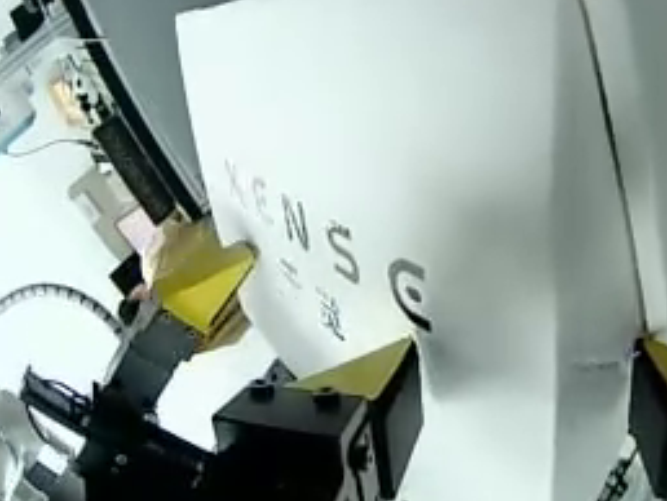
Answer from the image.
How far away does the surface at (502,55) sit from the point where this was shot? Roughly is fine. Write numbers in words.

Seven centimetres.

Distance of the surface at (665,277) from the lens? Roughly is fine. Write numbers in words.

Nine centimetres.

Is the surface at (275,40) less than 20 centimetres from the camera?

Yes.

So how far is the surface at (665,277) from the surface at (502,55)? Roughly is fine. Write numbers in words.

Five centimetres.

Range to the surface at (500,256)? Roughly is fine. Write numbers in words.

Nine centimetres.

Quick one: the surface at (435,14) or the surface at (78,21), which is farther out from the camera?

The surface at (78,21).

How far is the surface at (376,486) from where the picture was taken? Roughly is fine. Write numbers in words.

Nine centimetres.

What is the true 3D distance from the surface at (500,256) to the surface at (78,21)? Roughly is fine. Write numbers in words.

One hundred thirty-four centimetres.

